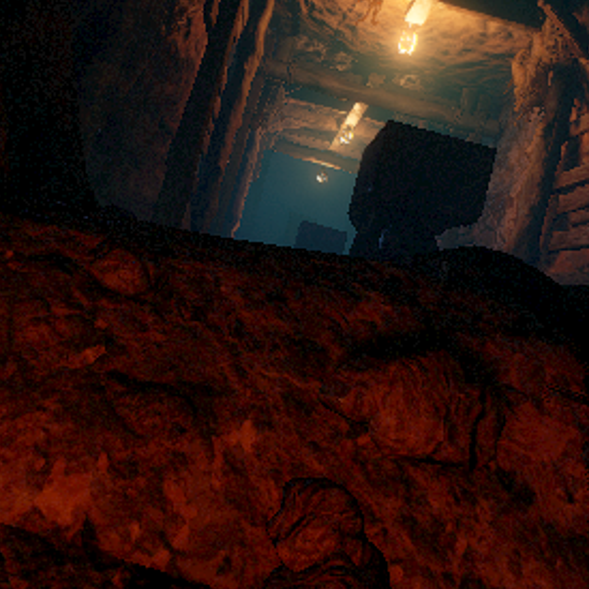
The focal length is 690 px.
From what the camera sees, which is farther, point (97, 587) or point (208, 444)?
point (208, 444)

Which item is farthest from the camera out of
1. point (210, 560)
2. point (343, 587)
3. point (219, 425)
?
point (219, 425)

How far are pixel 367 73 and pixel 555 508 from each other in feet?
41.9

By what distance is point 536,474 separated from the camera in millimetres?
1664

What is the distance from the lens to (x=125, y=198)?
23.5 feet

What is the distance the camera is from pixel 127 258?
1.69m

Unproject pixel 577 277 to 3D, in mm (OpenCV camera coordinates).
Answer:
(3090, -248, 7850)

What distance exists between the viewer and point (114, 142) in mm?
6559

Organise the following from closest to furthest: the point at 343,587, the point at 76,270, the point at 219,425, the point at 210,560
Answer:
the point at 343,587 → the point at 210,560 → the point at 219,425 → the point at 76,270

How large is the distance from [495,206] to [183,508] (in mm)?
11388

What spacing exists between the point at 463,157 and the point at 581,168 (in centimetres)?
275

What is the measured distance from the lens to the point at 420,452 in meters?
1.53

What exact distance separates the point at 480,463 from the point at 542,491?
0.55 feet

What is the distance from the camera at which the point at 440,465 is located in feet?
5.39

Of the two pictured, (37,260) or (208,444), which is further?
(37,260)

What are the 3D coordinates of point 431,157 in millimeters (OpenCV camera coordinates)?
(1253, -1298, 6322)

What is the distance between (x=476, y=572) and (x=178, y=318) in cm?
85

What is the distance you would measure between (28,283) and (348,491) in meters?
0.89

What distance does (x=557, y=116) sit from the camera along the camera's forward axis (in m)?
8.96

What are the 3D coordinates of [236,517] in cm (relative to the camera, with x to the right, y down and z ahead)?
(-13, 45, 151)

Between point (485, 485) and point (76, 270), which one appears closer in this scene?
point (485, 485)

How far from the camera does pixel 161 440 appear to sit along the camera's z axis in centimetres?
156

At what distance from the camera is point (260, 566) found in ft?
4.90
